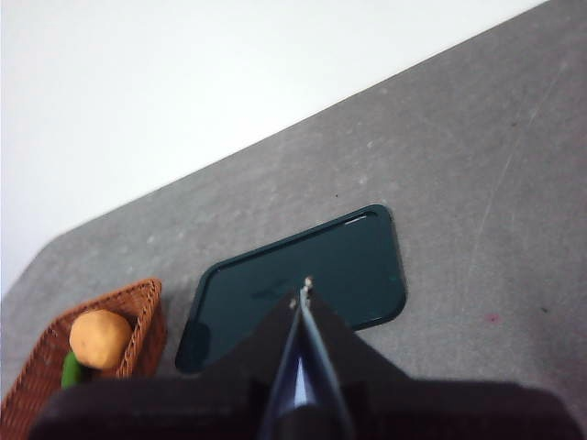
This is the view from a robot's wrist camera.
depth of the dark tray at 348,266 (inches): 17.5
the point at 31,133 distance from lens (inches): 34.4
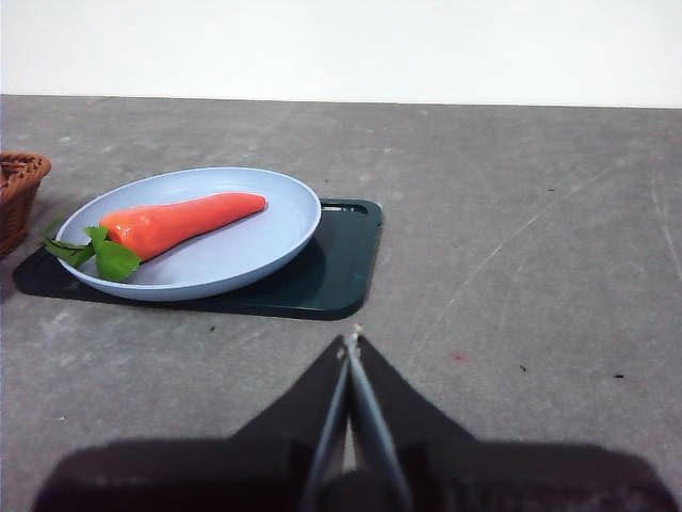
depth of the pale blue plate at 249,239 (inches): 15.7
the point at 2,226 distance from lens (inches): 14.8
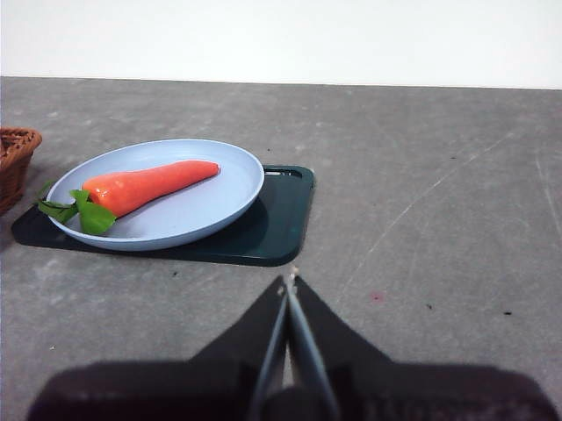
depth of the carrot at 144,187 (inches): 14.7
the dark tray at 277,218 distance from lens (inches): 14.8
